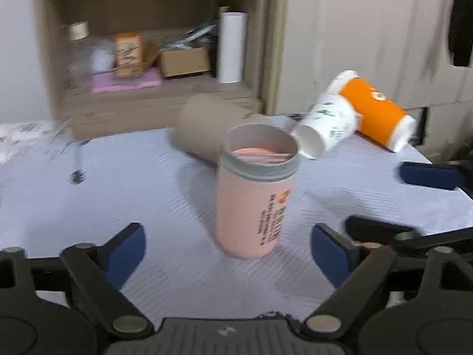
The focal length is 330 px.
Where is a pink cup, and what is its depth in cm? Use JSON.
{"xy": [253, 186], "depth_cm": 23.5}
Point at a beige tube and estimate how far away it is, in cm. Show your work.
Location: (207, 118)
Edge pixels: (208, 161), (231, 102)
Span in the image = √((231 − 208)² + (161 − 102)²) = 63 px
True span ≈ 7.3 cm
Depth = focal length × true span / span in the image = 330 × 7.3 / 63 = 38.2 cm
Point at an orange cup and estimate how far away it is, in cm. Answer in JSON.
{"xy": [386, 122], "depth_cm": 44.1}
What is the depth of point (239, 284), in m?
0.27
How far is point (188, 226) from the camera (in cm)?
32.4
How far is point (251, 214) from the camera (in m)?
0.25
